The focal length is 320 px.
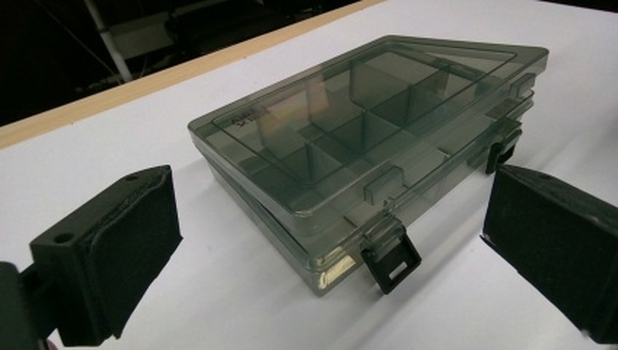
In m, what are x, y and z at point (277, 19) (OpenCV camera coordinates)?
(-0.111, -0.554, 1.126)

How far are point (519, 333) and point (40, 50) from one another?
188.6cm

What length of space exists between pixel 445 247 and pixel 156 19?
1.585 meters

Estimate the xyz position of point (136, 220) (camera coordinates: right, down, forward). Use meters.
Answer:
(-0.040, 0.011, 0.074)

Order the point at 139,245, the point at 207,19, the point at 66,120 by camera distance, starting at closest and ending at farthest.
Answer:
the point at 139,245
the point at 66,120
the point at 207,19

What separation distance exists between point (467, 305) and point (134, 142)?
0.281m

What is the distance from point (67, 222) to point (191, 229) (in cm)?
14.6

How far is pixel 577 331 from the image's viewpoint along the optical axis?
144 mm

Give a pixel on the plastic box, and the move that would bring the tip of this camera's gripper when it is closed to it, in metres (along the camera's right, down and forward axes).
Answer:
(365,137), offset (0.030, -0.028, 0.112)

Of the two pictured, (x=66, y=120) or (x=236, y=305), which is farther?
(x=66, y=120)

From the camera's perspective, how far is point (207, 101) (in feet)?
1.055

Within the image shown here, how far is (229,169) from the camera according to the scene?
17.1 cm

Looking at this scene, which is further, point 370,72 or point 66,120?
point 66,120

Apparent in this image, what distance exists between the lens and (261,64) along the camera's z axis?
0.372 metres

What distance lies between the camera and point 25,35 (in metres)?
1.326

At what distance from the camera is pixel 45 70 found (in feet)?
4.720

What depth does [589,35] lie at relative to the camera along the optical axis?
35.9 centimetres

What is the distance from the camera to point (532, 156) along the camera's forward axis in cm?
22.6
